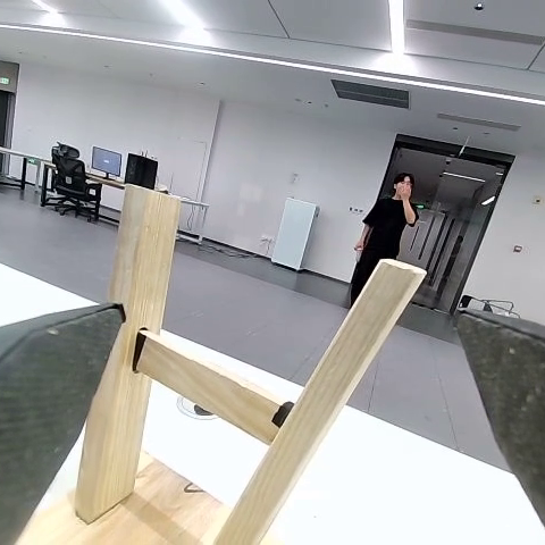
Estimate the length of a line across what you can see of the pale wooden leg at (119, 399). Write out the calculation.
True size ≈ 20.7 cm
Edge pixels: (100, 514), (154, 192)
Apparent size = √((154 - 100)² + (514 - 192)²) = 326 px
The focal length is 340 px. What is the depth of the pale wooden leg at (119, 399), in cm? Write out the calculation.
Distance from the camera = focal length × true size / apparent size = 340 × 20.7 / 326 = 21.6 cm
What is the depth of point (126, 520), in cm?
22.1
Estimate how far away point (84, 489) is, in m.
0.216
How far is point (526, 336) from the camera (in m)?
0.068
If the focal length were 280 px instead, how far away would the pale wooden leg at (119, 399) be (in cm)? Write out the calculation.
Distance from the camera = focal length × true size / apparent size = 280 × 20.7 / 326 = 17.8 cm
